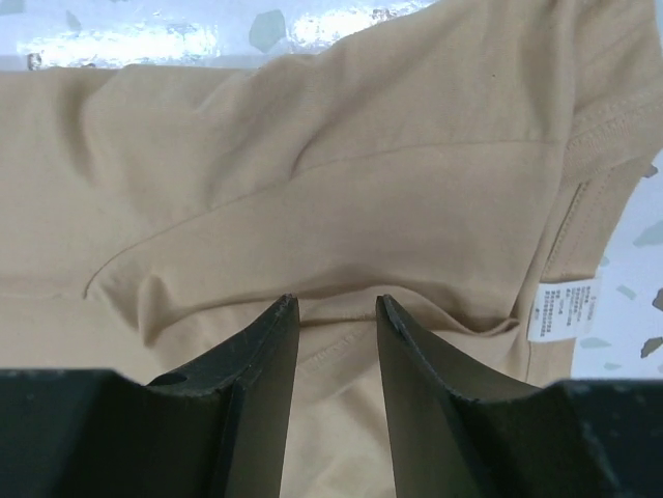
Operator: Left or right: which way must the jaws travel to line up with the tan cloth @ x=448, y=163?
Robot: right
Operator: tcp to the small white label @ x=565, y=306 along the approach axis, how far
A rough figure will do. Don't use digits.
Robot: two centimetres
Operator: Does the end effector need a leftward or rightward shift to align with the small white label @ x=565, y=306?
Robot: right
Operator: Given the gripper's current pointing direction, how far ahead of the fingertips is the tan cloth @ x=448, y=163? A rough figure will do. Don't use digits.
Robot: six centimetres
